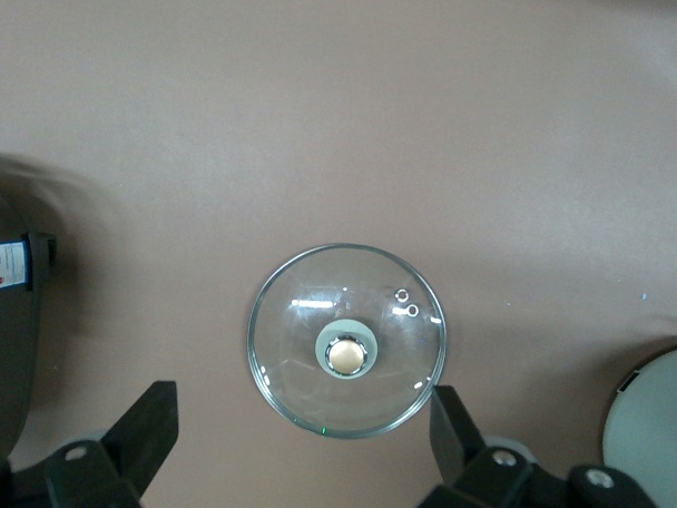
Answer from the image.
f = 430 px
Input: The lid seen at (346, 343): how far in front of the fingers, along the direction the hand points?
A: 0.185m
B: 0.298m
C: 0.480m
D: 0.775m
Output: B
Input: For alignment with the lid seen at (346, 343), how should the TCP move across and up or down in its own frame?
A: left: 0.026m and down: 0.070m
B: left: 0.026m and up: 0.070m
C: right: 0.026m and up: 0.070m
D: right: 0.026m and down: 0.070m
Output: D
